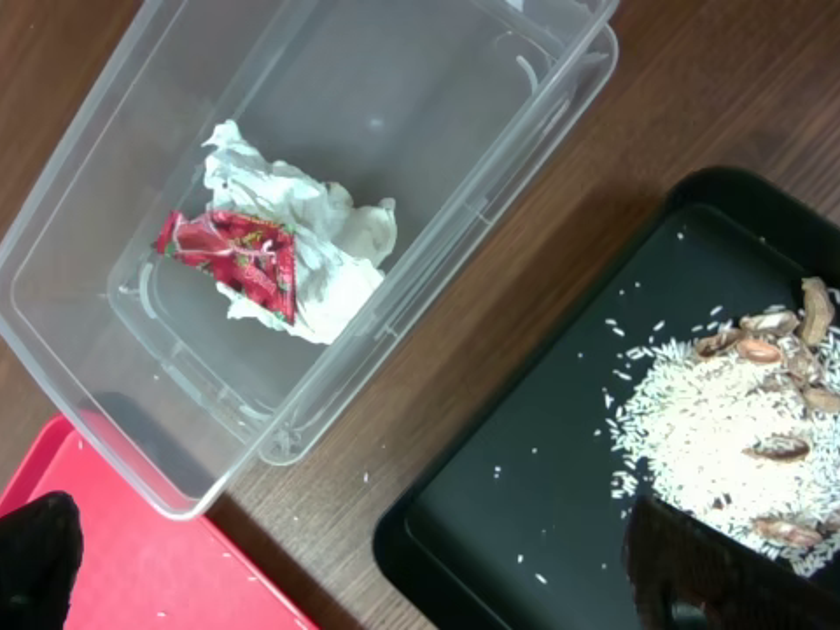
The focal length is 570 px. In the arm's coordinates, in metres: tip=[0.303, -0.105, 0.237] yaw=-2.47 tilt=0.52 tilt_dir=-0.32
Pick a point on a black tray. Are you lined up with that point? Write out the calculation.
Black tray: pixel (728, 251)
Where the gripper would land: (480, 375)
Error right in the image ≈ 0.125 m
Error up in the image ≈ 0.068 m
Image right, in the arm's axes = (cos(yaw), sin(yaw)) = (cos(-2.47), sin(-2.47)) = (-0.783, -0.622)
Image up, in the arm's axes = (-sin(yaw), cos(yaw)) = (0.622, -0.783)
Move = error right · image right + error up · image up = 0.125 · (-0.783, -0.622) + 0.068 · (0.622, -0.783) = (-0.056, -0.131) m
Target = tip + move = (0.303, -0.105) + (-0.056, -0.131) = (0.247, -0.236) m
Length of the move = √((-0.056)² + (-0.131)²) = 0.142 m
Lined up (within 0.02 m)? 0.142 ≥ 0.02, so no
